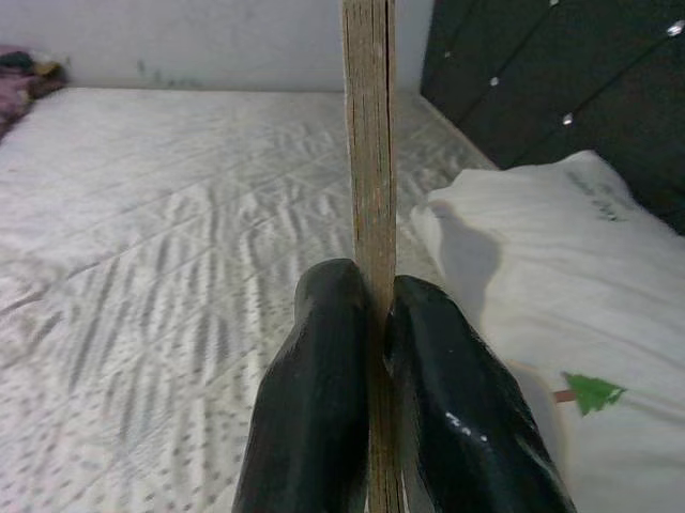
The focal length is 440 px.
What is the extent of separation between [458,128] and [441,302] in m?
1.18

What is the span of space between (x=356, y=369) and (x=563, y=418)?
1.338 ft

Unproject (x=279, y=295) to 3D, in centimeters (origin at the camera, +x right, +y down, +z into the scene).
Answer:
(-9.4, 6.1, 62.8)

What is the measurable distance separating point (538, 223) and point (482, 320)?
0.482 feet

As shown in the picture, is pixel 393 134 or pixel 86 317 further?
pixel 86 317

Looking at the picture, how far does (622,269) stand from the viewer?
0.46 metres

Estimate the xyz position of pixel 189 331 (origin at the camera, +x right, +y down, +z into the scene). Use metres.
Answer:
(-0.200, 0.101, 0.559)

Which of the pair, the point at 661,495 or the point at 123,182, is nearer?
the point at 661,495

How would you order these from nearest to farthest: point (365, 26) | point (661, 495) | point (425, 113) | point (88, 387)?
point (365, 26) → point (661, 495) → point (88, 387) → point (425, 113)

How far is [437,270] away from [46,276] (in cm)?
58.4

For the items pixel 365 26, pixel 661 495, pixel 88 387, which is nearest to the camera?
pixel 365 26

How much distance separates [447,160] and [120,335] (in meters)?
0.79

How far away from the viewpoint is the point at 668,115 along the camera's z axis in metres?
0.61

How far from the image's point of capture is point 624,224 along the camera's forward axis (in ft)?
1.72

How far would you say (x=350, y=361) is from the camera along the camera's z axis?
66mm

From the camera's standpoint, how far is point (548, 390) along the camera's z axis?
416 mm

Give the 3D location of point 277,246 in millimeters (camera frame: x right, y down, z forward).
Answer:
(-111, -12, 719)

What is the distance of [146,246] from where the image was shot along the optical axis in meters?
0.69

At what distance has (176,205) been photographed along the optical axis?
2.576 ft

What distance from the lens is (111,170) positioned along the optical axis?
86.1 centimetres

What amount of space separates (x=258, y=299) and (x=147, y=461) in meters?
0.25

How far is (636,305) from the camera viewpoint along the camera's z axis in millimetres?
430

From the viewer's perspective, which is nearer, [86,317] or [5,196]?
[86,317]
